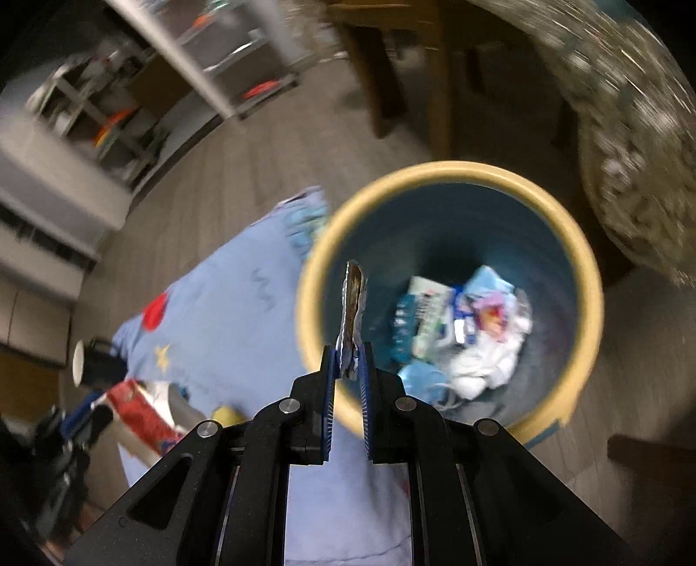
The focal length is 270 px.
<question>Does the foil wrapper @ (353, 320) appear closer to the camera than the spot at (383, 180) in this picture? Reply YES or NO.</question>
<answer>YES.</answer>
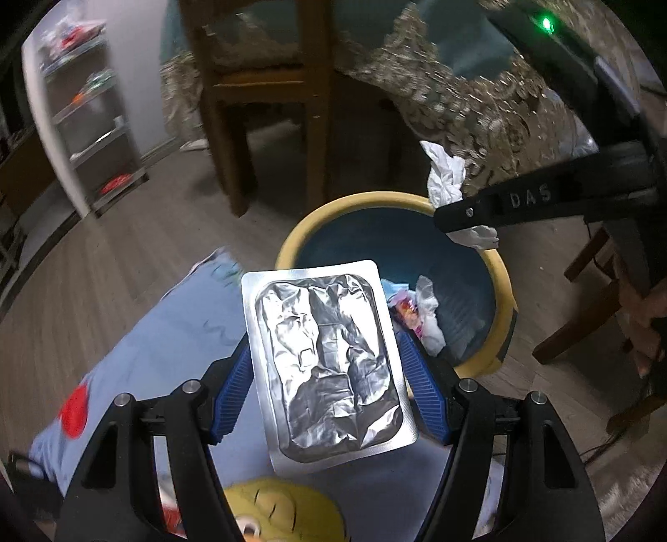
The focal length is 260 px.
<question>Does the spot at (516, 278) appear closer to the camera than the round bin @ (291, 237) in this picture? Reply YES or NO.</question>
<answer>NO.</answer>
